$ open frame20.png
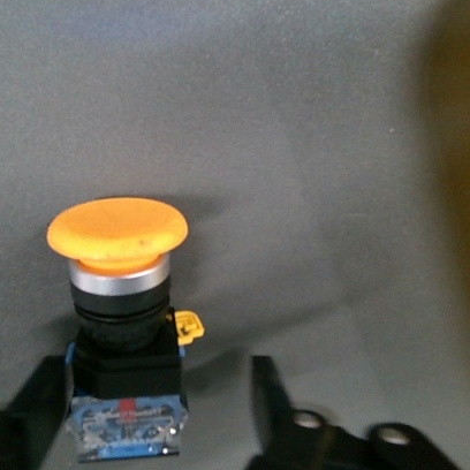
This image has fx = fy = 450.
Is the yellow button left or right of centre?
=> left
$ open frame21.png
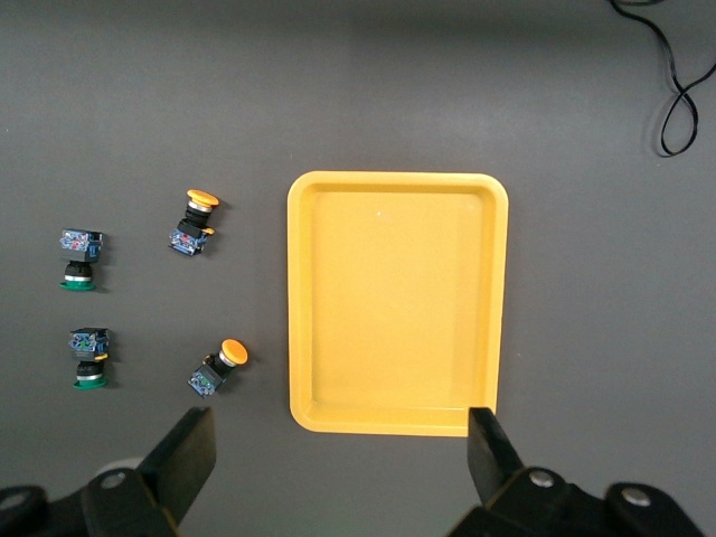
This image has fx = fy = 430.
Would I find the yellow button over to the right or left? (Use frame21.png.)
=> left
